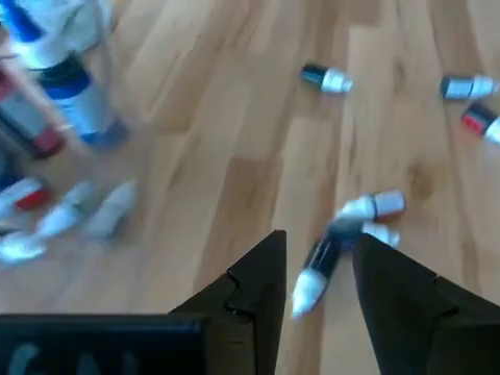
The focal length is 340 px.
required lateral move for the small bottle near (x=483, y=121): right
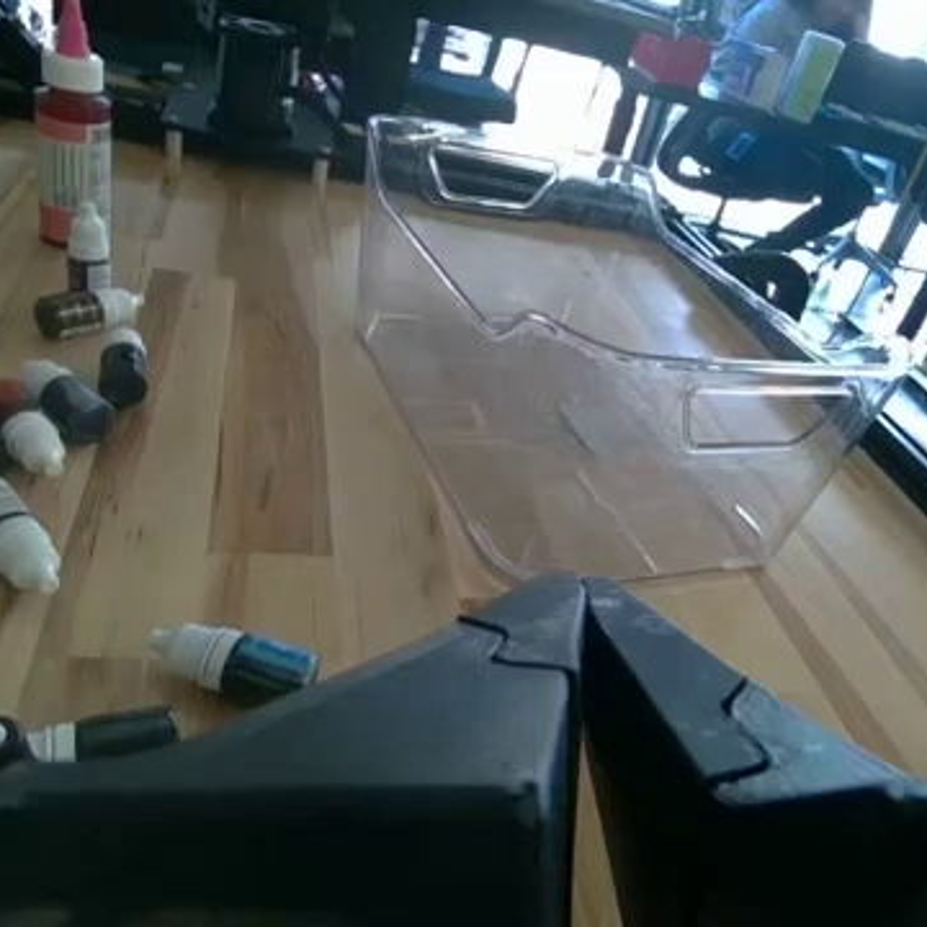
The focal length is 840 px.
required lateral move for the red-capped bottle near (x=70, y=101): left
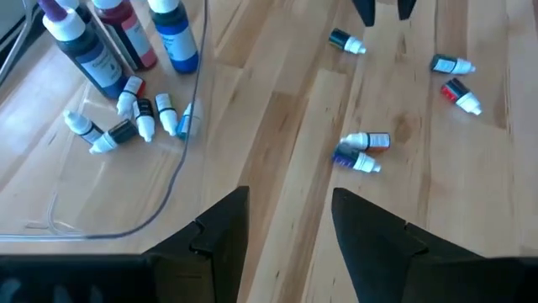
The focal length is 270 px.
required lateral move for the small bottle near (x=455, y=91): right
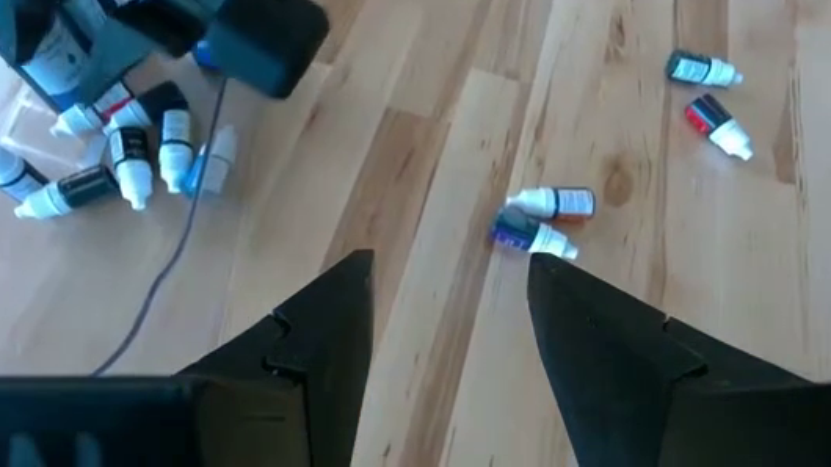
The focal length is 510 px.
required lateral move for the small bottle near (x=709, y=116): right
